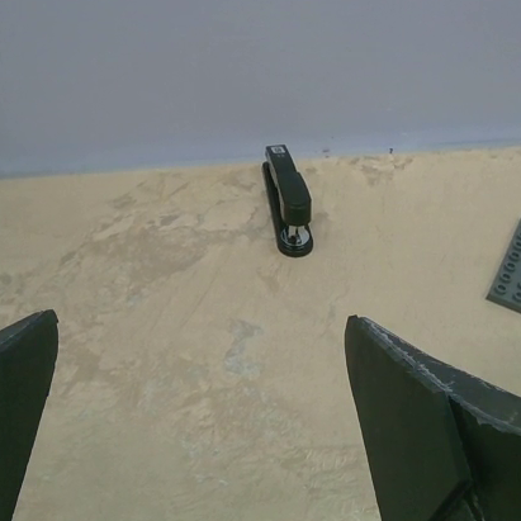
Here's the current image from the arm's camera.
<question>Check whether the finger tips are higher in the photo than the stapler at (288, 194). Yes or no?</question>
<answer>no</answer>
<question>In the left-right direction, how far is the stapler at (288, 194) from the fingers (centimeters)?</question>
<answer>6.9 cm right</answer>
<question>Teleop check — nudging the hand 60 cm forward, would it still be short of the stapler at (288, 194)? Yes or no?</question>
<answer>no</answer>
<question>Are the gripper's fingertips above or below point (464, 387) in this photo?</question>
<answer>above</answer>
